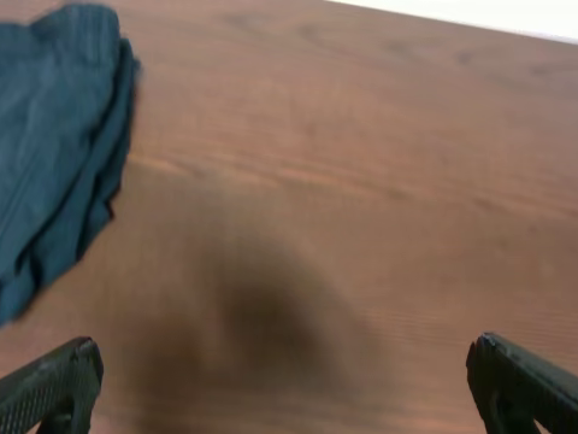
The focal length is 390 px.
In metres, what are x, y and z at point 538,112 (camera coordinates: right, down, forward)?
(0.285, -0.119, 0.444)

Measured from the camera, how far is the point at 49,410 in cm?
7.7

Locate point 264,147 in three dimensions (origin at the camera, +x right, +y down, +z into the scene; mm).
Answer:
(-22, -60, 340)

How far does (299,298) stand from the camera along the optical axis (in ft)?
0.858

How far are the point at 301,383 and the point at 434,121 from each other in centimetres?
29.9

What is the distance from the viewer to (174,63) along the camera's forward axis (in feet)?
1.285

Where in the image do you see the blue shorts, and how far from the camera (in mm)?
[6,157], 230 mm

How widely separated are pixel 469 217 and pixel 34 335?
12.74 inches

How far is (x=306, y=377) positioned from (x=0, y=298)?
0.576 ft

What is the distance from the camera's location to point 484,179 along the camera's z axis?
36.2 cm

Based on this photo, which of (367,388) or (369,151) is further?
(369,151)

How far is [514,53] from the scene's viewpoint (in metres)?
0.521

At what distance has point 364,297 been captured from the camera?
0.886 ft

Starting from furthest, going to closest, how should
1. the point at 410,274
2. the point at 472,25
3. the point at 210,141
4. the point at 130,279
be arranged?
1. the point at 472,25
2. the point at 210,141
3. the point at 410,274
4. the point at 130,279

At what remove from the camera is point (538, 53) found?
533mm

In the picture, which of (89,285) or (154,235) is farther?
(154,235)

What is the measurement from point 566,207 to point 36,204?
420mm

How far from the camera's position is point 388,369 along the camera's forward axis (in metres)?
0.242
